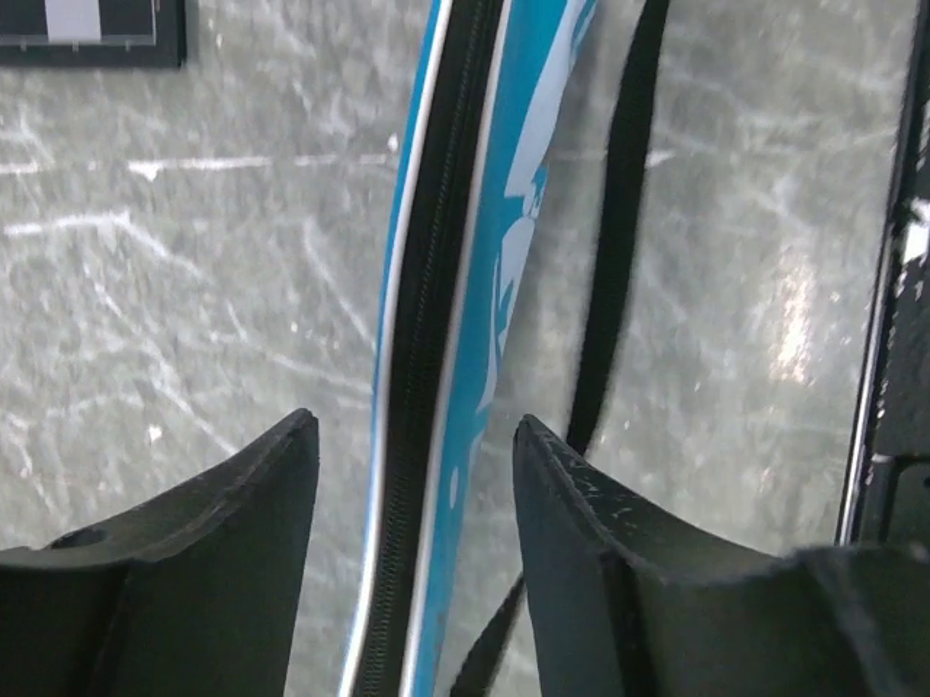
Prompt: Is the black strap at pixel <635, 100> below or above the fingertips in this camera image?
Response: Above.

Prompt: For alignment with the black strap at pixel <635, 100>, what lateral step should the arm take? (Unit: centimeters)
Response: Right: 10.4 centimeters.

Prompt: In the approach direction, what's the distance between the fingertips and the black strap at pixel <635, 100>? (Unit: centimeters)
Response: 22.6 centimeters.

